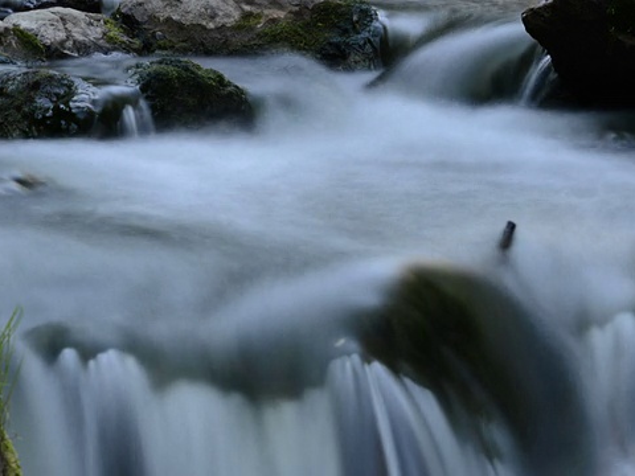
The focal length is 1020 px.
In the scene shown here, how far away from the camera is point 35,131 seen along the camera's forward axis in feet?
21.7

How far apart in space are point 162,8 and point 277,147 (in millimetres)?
3070

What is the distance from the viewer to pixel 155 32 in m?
9.36

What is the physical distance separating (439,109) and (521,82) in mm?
650

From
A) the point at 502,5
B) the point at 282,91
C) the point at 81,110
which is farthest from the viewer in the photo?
the point at 502,5

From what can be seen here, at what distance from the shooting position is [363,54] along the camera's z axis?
904 cm

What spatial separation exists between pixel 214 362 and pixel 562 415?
1.33 meters

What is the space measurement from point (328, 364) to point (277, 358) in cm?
20

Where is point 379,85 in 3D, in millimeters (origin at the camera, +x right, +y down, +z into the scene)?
(513, -1276, 8523)

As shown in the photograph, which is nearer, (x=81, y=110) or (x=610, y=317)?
(x=610, y=317)

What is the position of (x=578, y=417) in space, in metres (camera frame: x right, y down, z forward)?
(0.99, 0.68, 3.88)

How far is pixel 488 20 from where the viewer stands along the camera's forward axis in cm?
886

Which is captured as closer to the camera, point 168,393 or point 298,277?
point 168,393

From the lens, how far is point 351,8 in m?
9.26

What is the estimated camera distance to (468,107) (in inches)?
307

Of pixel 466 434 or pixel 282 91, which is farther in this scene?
pixel 282 91

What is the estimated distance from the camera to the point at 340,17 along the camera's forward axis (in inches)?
364

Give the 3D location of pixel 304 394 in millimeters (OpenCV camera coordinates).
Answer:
(-44, 551, 3582)

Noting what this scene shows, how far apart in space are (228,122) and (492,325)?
374 cm

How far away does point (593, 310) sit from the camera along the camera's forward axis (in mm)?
4332

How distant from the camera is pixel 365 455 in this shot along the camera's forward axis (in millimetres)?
3420

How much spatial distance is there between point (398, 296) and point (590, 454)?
920 mm

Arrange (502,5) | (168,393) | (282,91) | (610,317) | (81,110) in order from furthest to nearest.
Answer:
(502,5), (282,91), (81,110), (610,317), (168,393)
